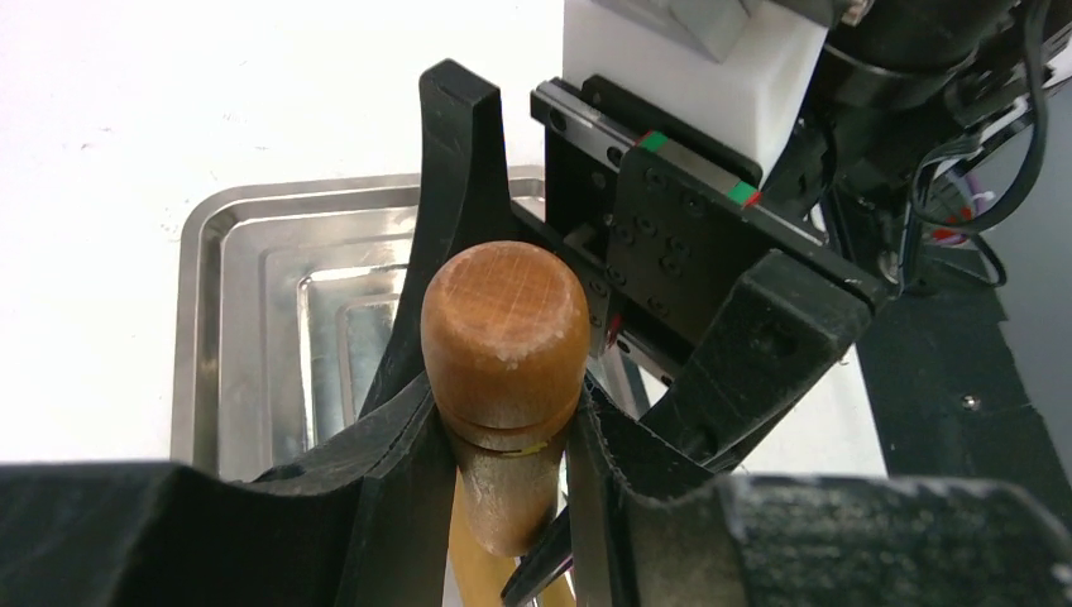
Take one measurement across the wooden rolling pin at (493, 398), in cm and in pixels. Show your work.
Actual size ≈ 2.5 cm
Endpoints: (435, 398), (577, 398)
Size in pixels = 577 − 435 = 142 px
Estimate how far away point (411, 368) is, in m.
0.173
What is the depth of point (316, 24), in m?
0.442
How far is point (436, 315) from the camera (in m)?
0.089
